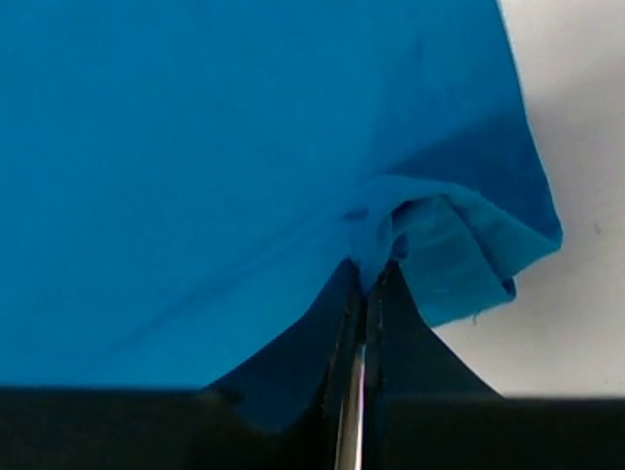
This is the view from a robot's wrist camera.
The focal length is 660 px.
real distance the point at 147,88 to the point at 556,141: 12.7 cm
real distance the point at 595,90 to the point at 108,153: 15.4 cm
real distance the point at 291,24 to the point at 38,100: 8.8 cm
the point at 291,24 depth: 19.4 cm
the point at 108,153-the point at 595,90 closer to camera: The point at 595,90
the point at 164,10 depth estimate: 20.1 cm
